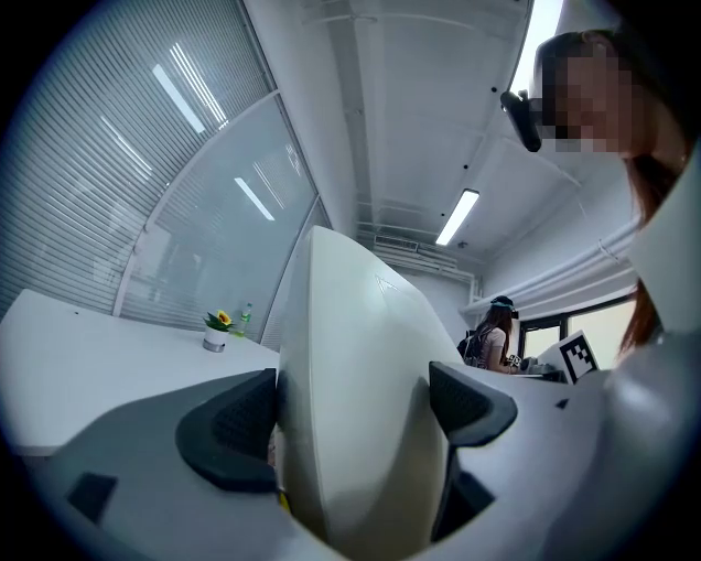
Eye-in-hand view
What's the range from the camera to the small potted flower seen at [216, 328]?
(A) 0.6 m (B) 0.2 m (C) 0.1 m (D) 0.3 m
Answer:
(A)
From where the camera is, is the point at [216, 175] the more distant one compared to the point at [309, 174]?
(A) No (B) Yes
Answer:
(A)
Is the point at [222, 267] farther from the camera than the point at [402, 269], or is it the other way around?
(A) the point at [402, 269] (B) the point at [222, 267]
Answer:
(A)
